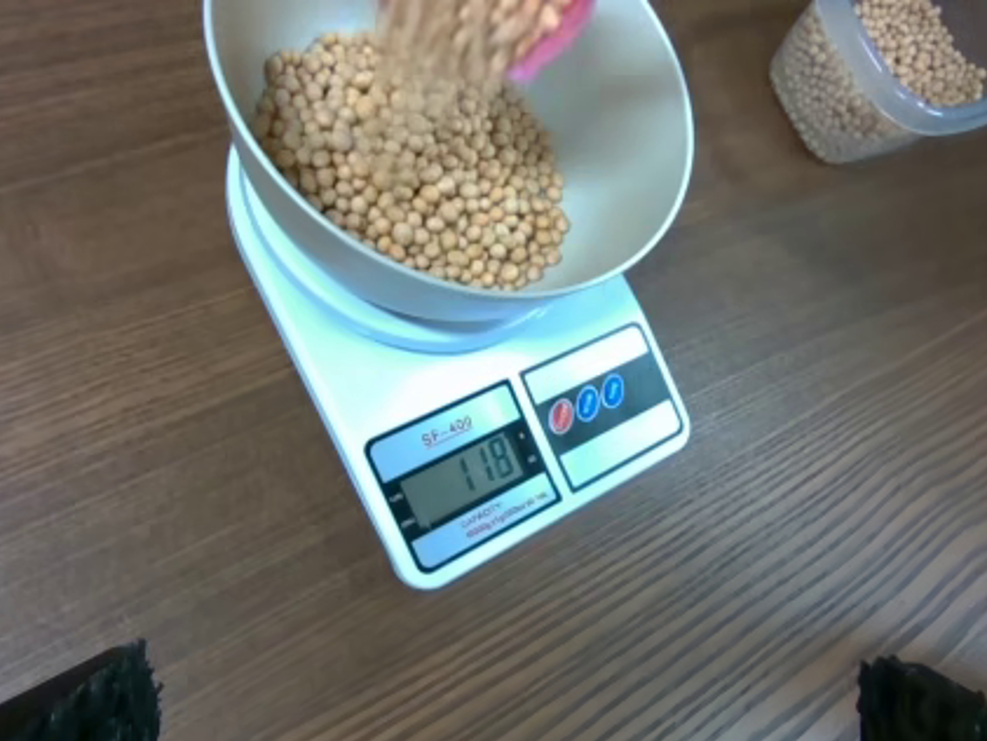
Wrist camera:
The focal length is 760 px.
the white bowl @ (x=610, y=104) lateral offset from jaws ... right 3 cm
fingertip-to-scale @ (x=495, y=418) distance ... 22 cm
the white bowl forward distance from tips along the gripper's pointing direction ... 26 cm
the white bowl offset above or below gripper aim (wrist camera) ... up 5 cm
